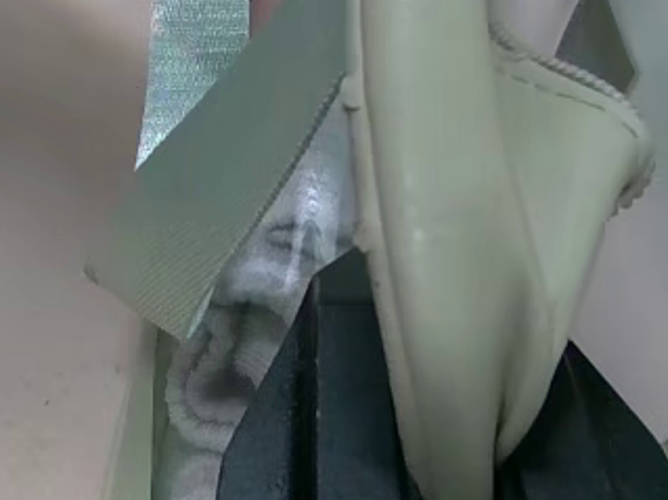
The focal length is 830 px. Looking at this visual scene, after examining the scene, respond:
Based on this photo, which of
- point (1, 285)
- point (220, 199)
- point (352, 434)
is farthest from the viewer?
point (1, 285)

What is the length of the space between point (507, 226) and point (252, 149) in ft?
0.164

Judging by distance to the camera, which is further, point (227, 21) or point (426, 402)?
point (227, 21)

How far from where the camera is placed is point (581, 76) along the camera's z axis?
0.249ft

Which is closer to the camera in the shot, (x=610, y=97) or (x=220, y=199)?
(x=610, y=97)

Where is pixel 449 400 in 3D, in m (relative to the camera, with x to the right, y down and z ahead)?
(0.009, 0.011, 0.063)

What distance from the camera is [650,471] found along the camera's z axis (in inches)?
2.51

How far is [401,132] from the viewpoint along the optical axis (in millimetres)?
67

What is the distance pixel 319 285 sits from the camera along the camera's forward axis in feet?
0.249

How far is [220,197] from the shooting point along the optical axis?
112 mm

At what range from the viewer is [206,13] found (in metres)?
0.149

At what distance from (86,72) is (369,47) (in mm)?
192

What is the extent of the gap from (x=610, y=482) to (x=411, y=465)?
15mm

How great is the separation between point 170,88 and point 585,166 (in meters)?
0.095

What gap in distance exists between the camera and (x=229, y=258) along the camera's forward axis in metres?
0.114

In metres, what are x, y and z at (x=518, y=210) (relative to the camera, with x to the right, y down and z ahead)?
(0.015, -0.003, 0.067)

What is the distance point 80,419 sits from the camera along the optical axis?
18.4 cm

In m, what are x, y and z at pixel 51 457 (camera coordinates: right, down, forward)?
(-0.060, 0.044, 0.177)

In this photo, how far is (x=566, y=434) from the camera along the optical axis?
65mm

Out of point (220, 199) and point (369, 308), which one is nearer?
point (369, 308)

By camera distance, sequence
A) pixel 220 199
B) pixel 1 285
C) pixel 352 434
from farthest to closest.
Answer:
pixel 1 285, pixel 220 199, pixel 352 434
